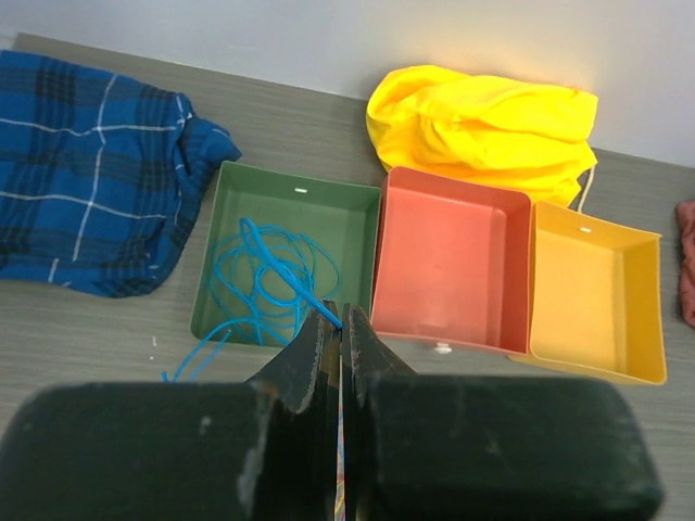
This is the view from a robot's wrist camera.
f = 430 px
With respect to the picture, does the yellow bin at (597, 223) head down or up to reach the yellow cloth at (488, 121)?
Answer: Up
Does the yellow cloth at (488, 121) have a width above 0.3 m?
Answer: No
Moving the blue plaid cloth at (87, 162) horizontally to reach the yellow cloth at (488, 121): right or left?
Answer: Right
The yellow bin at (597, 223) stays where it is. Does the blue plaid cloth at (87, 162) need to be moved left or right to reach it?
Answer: Right
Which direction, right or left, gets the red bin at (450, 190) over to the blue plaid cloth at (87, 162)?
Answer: Left
